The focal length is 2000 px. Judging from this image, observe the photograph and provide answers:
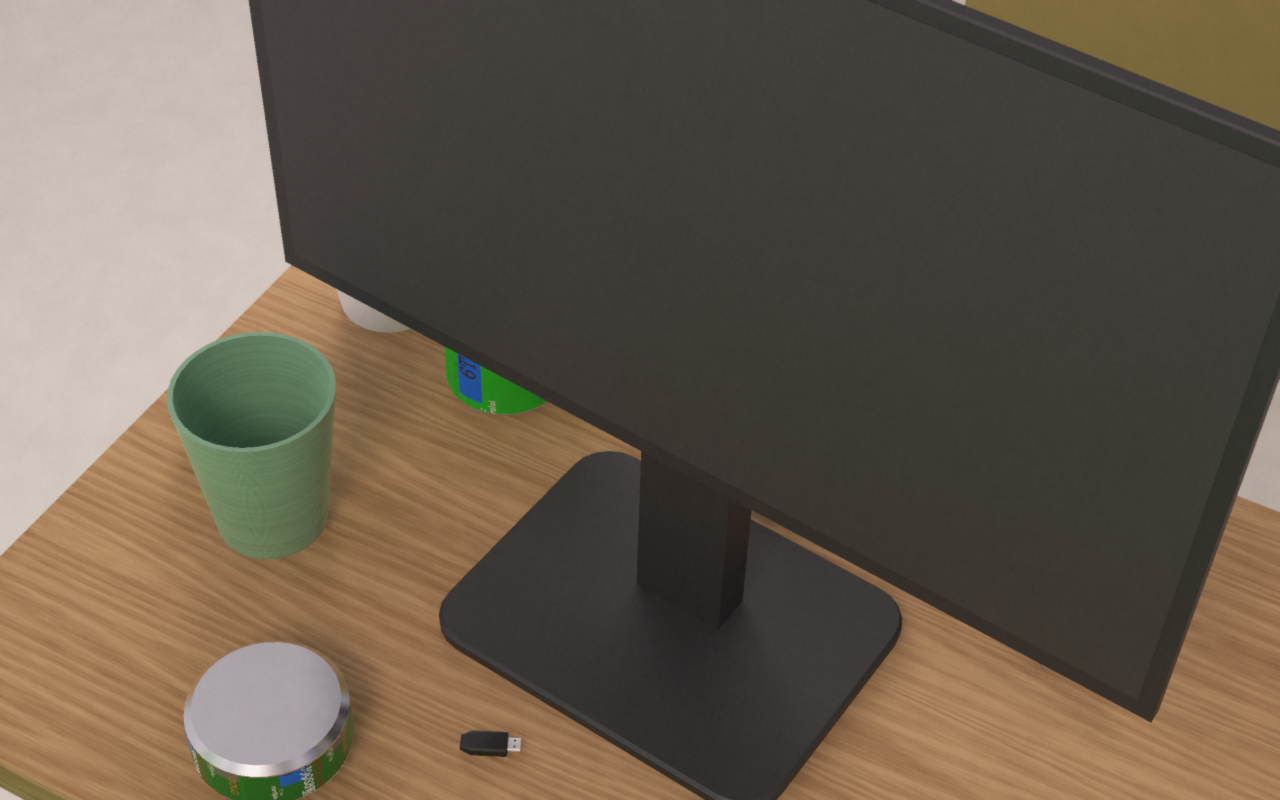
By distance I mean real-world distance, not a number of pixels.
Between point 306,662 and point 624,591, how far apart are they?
7.20 inches

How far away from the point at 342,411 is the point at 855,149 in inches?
19.87

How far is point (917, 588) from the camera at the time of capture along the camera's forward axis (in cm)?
96.0

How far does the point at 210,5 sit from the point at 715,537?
2.154 metres

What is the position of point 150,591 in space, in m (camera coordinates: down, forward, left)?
(0.108, 1.124, 0.275)

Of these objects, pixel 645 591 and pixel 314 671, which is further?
pixel 645 591

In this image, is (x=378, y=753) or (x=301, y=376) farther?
(x=301, y=376)

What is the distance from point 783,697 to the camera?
3.518 feet

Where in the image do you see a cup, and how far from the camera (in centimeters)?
[258, 411], 115.0 centimeters

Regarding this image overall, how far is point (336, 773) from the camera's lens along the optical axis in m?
1.039

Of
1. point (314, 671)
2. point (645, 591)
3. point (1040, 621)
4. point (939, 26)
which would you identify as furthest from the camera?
point (645, 591)

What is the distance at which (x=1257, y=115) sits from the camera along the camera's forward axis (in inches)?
91.50

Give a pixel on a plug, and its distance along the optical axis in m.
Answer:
(489, 743), 1.052 m

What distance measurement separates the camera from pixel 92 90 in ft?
9.307

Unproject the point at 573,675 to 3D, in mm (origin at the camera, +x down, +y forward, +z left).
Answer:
(149, 1079, 36)

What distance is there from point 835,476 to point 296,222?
0.340 meters

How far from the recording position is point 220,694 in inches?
40.74

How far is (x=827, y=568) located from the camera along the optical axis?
1134 mm

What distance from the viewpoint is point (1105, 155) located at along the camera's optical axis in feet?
2.422
